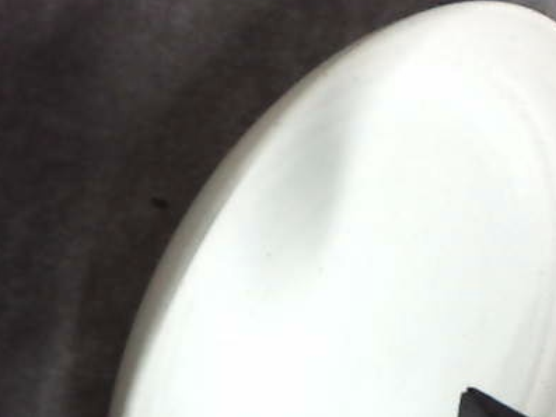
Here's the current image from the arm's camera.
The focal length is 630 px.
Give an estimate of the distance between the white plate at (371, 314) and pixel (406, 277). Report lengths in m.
0.016 m
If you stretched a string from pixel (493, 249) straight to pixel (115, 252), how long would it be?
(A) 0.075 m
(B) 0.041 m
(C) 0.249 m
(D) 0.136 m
(D)
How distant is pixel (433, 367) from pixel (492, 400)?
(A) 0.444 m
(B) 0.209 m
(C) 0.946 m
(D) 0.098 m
(D)
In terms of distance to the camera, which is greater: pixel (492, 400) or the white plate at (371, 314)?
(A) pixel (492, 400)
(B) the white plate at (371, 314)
(B)
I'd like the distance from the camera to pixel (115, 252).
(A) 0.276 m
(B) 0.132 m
(B)
